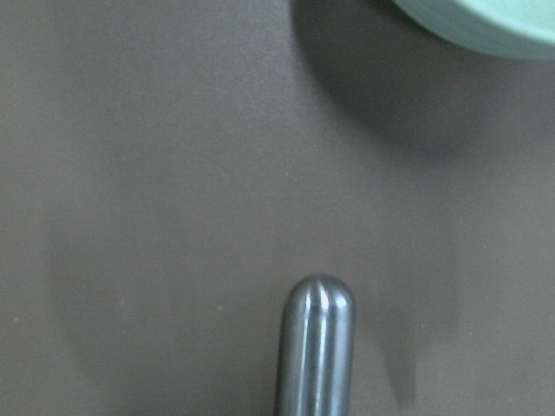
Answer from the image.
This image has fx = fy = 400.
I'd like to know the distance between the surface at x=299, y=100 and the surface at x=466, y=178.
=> ~0.072 metres
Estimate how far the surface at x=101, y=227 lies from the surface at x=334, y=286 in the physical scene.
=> ~0.089 metres
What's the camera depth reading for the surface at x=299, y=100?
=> ~0.153 metres
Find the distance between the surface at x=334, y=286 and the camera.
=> ~0.144 metres
